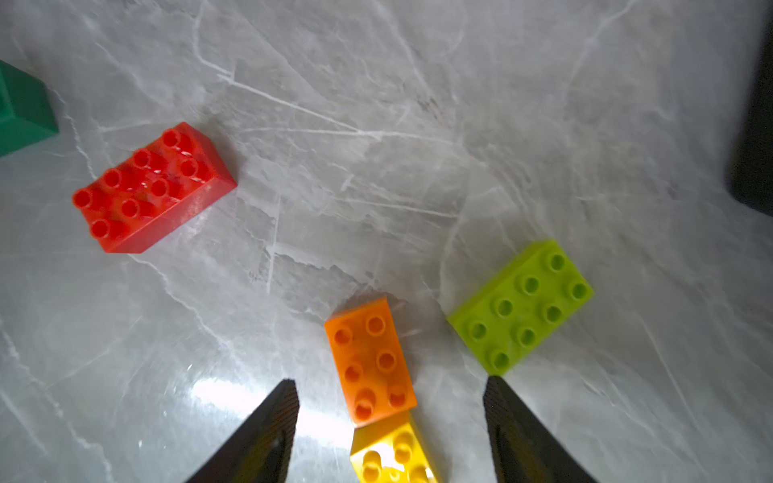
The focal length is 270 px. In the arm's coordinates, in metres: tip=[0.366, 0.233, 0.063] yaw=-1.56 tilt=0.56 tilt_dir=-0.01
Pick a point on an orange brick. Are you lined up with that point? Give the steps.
Orange brick: pixel (366, 347)
Going straight down, the gripper lands at: (385, 364)
Gap right in the picture ≈ -0.009 m
Gap up in the picture ≈ 0.006 m
Picture right, in the arm's axes = (cos(yaw), sin(yaw)) = (cos(-1.56), sin(-1.56)) = (0.011, -1.000)
Picture up, in the arm's axes = (-sin(yaw), cos(yaw)) = (1.000, 0.011)
Move = gap right × picture right + gap up × picture up = -0.009 × (0.011, -1.000) + 0.006 × (1.000, 0.011) = (0.006, 0.009) m
Goal = tip + move = (0.366, 0.233) + (0.006, 0.009) = (0.372, 0.242) m
Distance to move = √(0.006² + 0.009²) = 0.011 m
Lined up (within 0.02 m)? 0.011 < 0.02, so yes
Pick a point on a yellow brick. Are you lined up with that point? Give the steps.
Yellow brick: pixel (390, 458)
Going straight down, the gripper lands at: (385, 364)
Gap right in the picture ≈ 0.003 m
Gap up in the picture ≈ -0.042 m
Picture right, in the arm's axes = (cos(yaw), sin(yaw)) = (cos(-1.56), sin(-1.56)) = (0.011, -1.000)
Picture up, in the arm's axes = (-sin(yaw), cos(yaw)) = (1.000, 0.011)
Move = gap right × picture right + gap up × picture up = 0.003 × (0.011, -1.000) + (-0.042) × (1.000, 0.011) = (-0.042, -0.003) m
Goal = tip + move = (0.366, 0.233) + (-0.042, -0.003) = (0.324, 0.230) m
Distance to move = √((-0.042)² + (-0.003)²) = 0.042 m
Lined up (within 0.02 m)? 0.042 ≥ 0.02, so no
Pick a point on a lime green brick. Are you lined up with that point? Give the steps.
Lime green brick: pixel (511, 316)
Going straight down, the gripper lands at: (385, 364)
Gap right in the picture ≈ 0.059 m
Gap up in the picture ≈ 0.021 m
Picture right, in the arm's axes = (cos(yaw), sin(yaw)) = (cos(-1.56), sin(-1.56)) = (0.011, -1.000)
Picture up, in the arm's axes = (-sin(yaw), cos(yaw)) = (1.000, 0.011)
Move = gap right × picture right + gap up × picture up = 0.059 × (0.011, -1.000) + 0.021 × (1.000, 0.011) = (0.022, -0.059) m
Goal = tip + move = (0.366, 0.233) + (0.022, -0.059) = (0.388, 0.174) m
Distance to move = √(0.022² + (-0.059)²) = 0.063 m
Lined up (within 0.02 m)? 0.063 ≥ 0.02, so no
